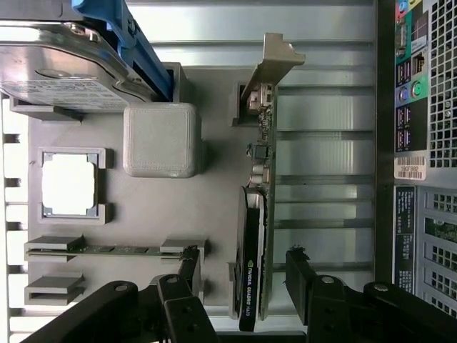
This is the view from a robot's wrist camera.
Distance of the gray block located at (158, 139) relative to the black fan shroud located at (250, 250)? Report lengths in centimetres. 9.8 cm.
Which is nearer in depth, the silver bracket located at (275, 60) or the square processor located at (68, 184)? The silver bracket.
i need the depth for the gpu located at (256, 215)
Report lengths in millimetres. 171 mm.
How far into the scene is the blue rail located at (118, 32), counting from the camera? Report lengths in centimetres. 10.5 cm.
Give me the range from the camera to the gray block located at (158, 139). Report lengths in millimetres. 105 mm.
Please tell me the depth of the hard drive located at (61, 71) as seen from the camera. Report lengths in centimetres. 13.3 cm.
